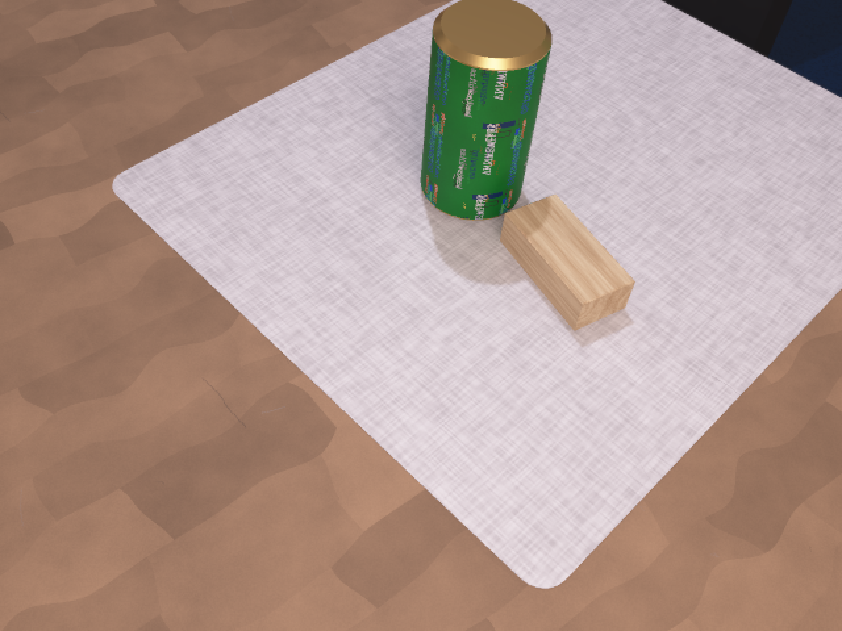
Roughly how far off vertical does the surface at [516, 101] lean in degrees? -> 0°
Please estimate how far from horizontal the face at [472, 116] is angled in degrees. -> 90°
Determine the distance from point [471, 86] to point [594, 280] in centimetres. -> 12.8 cm
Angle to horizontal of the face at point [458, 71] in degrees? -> 90°
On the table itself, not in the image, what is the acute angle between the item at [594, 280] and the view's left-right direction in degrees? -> 60°
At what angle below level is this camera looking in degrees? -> 52°
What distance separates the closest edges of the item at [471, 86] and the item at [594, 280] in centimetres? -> 1.5 cm
